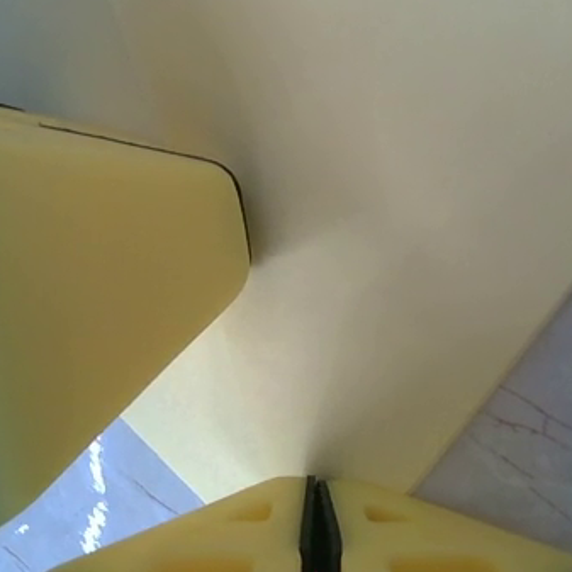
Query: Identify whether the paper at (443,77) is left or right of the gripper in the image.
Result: right
